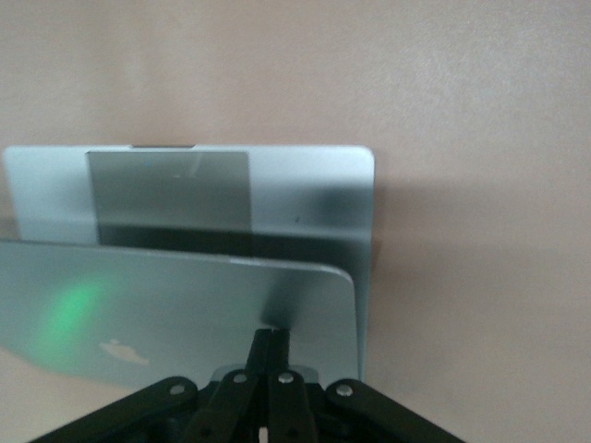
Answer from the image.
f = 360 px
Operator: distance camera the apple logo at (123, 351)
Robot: 8.8 in.
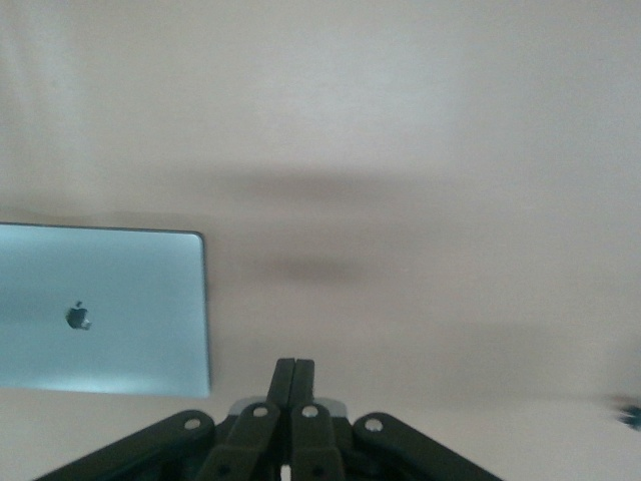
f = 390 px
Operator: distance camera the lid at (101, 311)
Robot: 17.8 in.
